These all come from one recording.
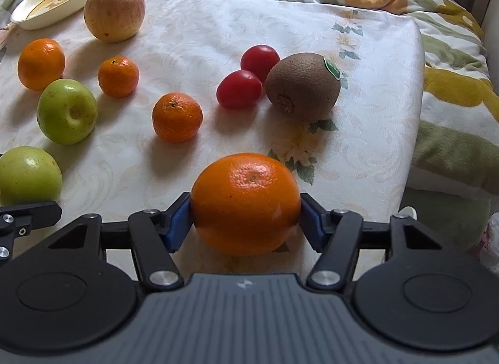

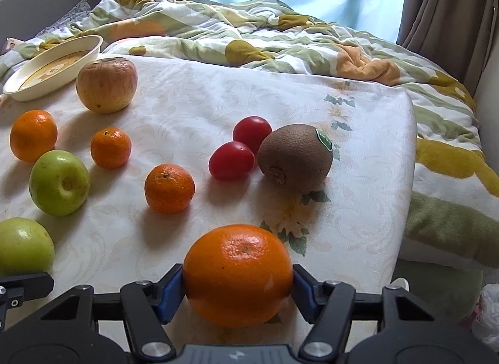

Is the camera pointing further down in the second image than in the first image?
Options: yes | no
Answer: no
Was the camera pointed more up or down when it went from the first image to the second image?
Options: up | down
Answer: up
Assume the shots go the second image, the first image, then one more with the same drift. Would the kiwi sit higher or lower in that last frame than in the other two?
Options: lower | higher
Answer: higher
